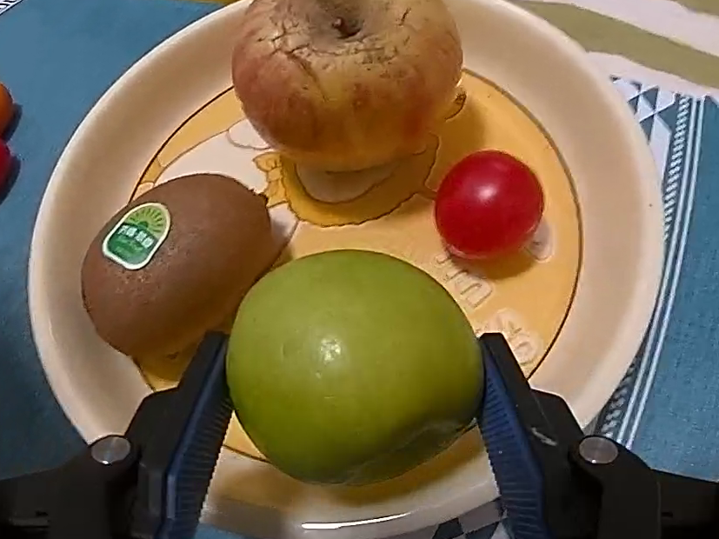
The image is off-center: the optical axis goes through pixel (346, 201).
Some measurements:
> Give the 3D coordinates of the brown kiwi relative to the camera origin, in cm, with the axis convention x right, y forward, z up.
-4.6, 13.5, -1.6
